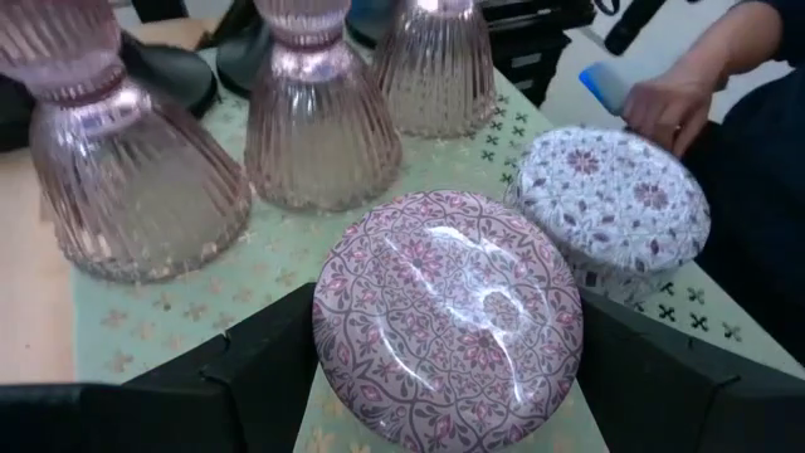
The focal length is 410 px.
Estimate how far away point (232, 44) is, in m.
0.21
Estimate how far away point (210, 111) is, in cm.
19.8
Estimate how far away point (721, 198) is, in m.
0.51
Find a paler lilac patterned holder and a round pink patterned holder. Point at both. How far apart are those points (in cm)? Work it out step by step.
Paler lilac patterned holder: at (614, 213), depth ≈ 11.9 cm
Round pink patterned holder: at (447, 315), depth ≈ 8.6 cm
Gap in the image plane ≈ 5.7 cm
Depth gap = 11.9 − 8.6 = 3.3 cm
Distance = √(gap in the image plane² + depth gap²) = √(5.7² + 3.3²) = 6.6 cm
